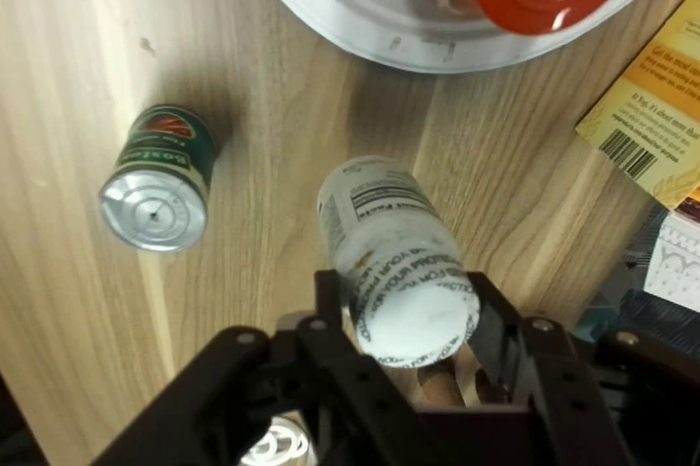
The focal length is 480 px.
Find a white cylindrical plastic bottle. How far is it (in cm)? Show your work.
Position in the image: (393, 242)
Opposite edges: (341, 278), (456, 240)
Size in the image = sqrt((456 - 341)^2 + (278 - 240)^2) = 121 px
Physical size: about 4.2 cm
Depth = focal length * physical size / size in the image = 480 * 4.2 / 121 = 16.7 cm
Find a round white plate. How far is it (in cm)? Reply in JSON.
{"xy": [387, 47], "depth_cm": 21.3}
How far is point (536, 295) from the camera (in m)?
0.36
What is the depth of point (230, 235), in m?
0.30
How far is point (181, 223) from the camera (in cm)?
20.9
